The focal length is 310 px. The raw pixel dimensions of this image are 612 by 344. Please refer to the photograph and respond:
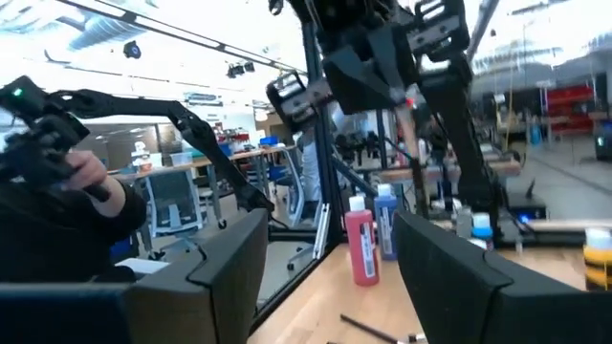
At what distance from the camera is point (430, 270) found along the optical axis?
81 millimetres

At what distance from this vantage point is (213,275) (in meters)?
0.061

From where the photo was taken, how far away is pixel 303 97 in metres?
0.287

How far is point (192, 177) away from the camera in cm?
348.0

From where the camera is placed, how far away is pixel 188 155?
12.066ft

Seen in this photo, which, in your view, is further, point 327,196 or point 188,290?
point 327,196

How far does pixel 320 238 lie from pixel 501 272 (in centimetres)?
72.4

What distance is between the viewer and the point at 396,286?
1.840ft

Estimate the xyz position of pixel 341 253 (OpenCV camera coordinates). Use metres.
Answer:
(0.090, 0.203, 0.751)

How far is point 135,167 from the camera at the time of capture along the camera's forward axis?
3419 millimetres

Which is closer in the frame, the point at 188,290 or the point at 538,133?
the point at 188,290

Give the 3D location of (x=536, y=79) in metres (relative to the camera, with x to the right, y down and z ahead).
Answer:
(3.451, -1.338, 4.571)

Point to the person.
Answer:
(57, 206)

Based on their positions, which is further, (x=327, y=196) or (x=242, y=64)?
(x=242, y=64)

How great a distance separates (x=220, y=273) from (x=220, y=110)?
535.9 centimetres

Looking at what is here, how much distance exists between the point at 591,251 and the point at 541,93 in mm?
5380

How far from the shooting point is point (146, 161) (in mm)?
3540

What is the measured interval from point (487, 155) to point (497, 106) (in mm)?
3280
